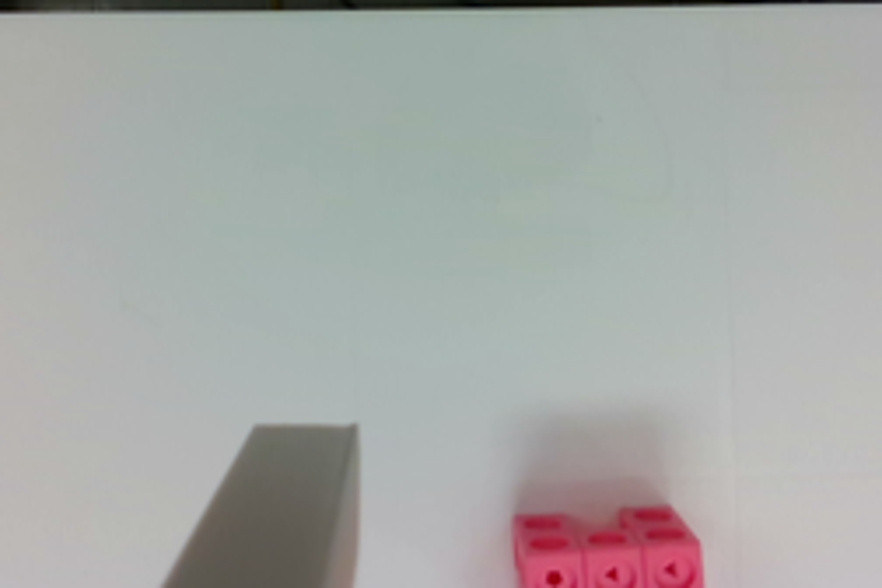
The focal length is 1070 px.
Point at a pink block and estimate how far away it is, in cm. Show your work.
Location: (547, 551)
Opposite edges: (515, 561), (578, 555)
Apparent size = sqrt((578 - 515)**2 + (561 - 555)**2) = 63 px
Actual size ~ 2.1 cm
Depth = focal length * actual size / apparent size = 1070 * 2.1 / 63 = 35.7 cm
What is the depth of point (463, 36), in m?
0.395
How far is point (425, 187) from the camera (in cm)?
39.5
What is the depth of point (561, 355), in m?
0.396
